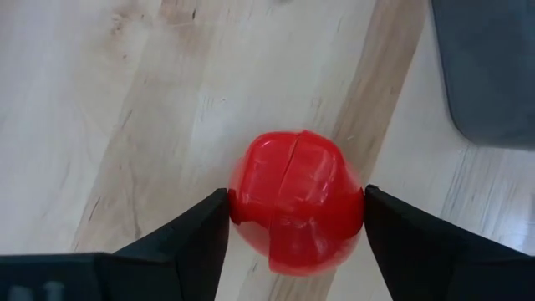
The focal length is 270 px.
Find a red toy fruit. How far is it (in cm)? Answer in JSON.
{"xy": [298, 212], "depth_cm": 8.3}
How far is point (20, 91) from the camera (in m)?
0.130
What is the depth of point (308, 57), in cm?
14.0
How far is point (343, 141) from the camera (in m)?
0.141
